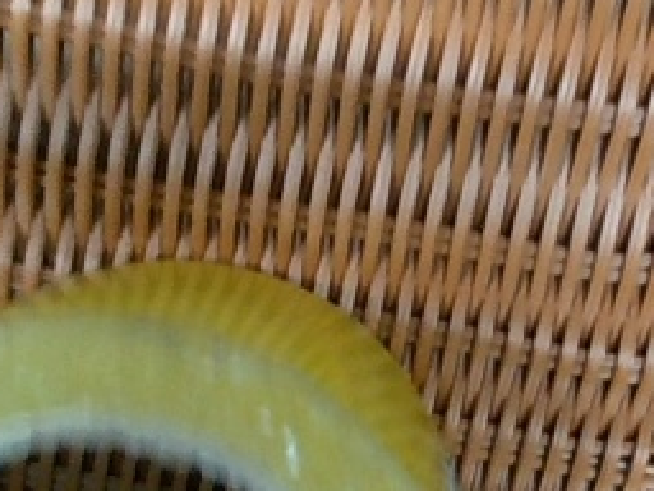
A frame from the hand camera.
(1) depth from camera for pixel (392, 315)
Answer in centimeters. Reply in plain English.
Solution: The depth is 18.2cm.
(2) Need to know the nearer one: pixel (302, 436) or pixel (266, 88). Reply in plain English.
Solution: It looks like pixel (302, 436) is nearer.
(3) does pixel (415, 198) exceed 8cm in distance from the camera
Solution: Yes.
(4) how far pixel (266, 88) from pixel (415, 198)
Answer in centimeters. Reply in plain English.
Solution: Roughly 3.2cm.
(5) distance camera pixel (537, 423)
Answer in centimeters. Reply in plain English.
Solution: Looks like 18.2cm.
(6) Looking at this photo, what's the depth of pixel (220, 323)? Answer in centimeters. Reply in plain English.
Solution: I'd say 14.1cm.
